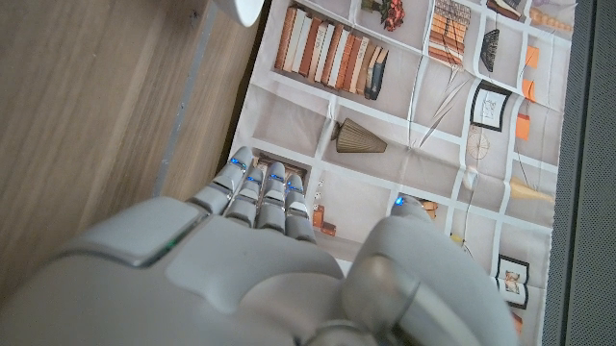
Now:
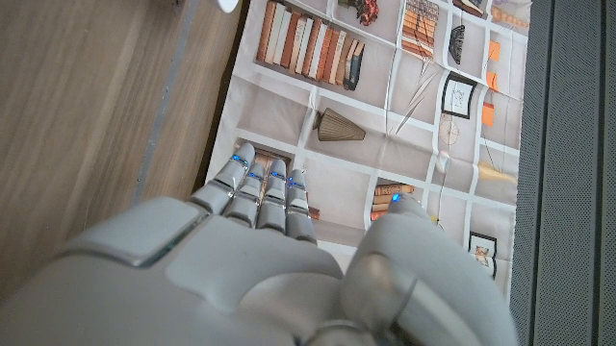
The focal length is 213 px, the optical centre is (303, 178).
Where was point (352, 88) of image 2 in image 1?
[374, 98]
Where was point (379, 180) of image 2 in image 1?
[400, 195]
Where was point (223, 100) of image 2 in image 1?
[239, 109]
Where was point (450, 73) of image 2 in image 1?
[482, 82]
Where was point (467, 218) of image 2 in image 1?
[496, 240]
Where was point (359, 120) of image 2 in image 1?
[380, 131]
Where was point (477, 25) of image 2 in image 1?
[514, 29]
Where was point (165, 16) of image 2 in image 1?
[182, 30]
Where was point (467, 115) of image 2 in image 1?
[499, 128]
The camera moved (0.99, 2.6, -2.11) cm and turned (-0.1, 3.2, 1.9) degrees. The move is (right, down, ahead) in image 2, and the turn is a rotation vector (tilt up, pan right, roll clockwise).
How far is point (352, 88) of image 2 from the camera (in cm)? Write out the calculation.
Match in image 1: (374, 98)
Lens distortion: small, but non-square pixels can throw off triangulation
Depth ≈ 54.1 cm
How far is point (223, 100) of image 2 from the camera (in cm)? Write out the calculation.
Match in image 1: (239, 109)
Lens distortion: small, but non-square pixels can throw off triangulation
Depth ≈ 47.5 cm
